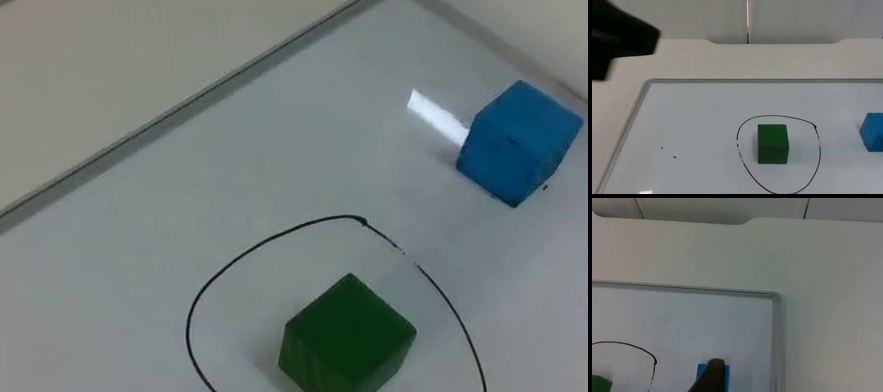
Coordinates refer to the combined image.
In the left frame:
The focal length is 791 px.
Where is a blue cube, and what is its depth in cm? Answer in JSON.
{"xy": [517, 142], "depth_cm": 48.8}
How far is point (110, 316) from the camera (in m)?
0.464
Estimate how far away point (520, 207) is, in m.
0.520
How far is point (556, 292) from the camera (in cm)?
48.2
